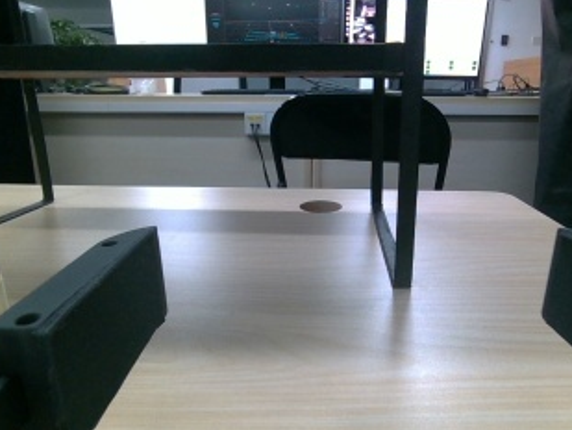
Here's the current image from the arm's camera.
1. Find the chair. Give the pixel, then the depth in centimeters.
<360, 132>, 90.6 centimetres
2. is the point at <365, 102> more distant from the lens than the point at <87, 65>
Yes.
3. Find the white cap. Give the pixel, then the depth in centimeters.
This photo doesn't show any white cap.
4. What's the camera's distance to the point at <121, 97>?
158.7 centimetres.
